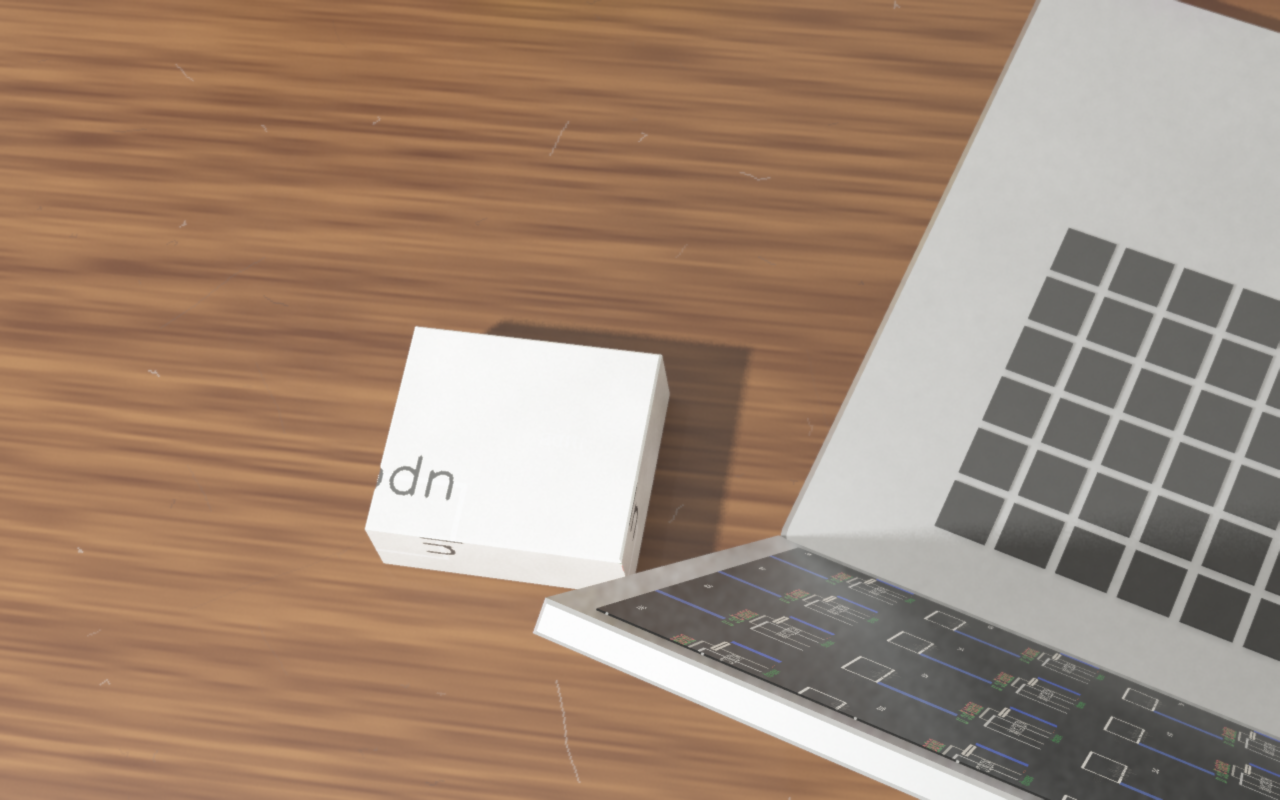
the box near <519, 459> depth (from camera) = 659 mm
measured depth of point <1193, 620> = 633 mm
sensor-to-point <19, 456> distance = 710 mm
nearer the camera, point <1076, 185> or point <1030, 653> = point <1030, 653>
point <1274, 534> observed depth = 643 mm
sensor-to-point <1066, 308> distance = 681 mm
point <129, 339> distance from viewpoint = 725 mm
